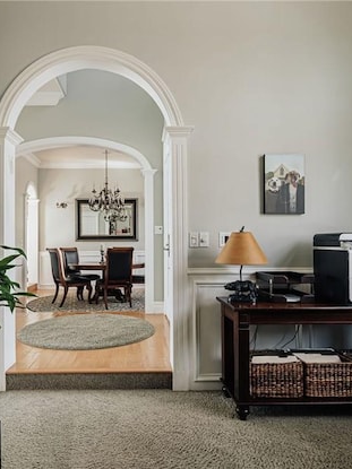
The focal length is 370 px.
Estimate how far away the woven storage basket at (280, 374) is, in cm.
236.1
